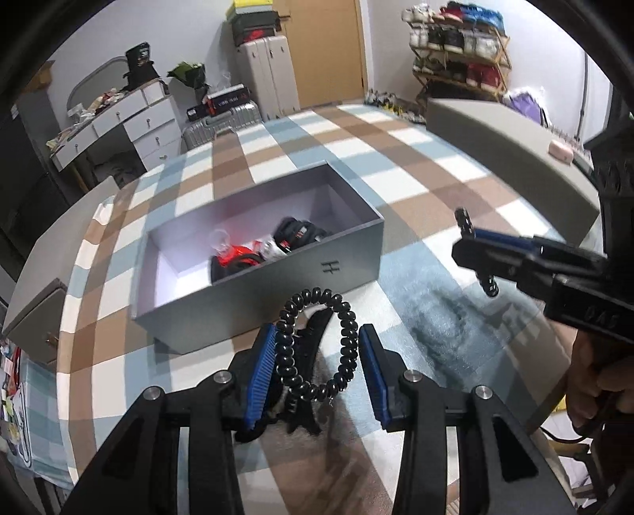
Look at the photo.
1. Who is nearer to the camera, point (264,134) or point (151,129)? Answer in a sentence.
That would be point (264,134).
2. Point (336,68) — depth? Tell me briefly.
Estimated at 1678 millimetres.
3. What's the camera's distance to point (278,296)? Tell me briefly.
Somewhere near 164 millimetres.
